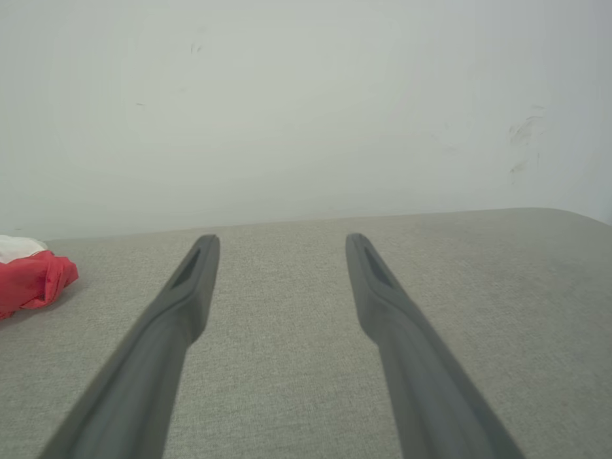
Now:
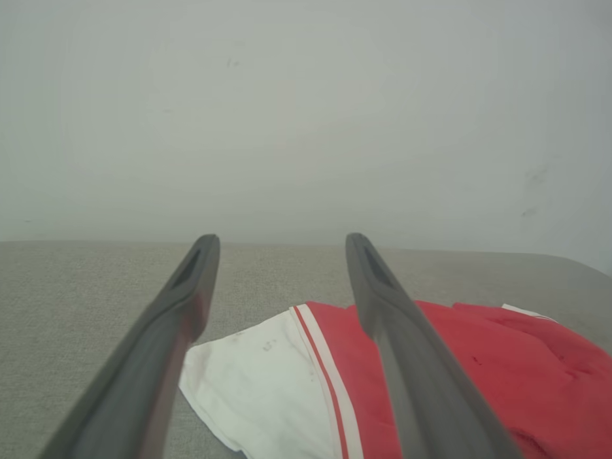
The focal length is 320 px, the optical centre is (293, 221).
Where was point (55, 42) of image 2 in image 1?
[18, 47]
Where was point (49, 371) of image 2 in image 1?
[29, 355]
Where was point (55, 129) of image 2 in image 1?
[30, 133]
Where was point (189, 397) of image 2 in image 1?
hidden
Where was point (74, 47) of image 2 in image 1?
[38, 49]
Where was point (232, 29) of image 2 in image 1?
[191, 13]
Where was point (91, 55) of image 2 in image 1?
[55, 55]
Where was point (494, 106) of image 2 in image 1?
[469, 62]
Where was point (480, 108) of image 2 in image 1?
[455, 66]
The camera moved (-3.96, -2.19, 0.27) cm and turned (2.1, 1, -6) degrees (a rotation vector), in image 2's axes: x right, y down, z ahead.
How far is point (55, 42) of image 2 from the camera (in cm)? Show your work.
Same point in image 1: (18, 47)
Lens distortion: too large to triangulate
Depth ~ 48.0 cm
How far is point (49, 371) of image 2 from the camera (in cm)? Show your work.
Same point in image 1: (29, 355)
Lens distortion: too large to triangulate
Depth ~ 23.8 cm
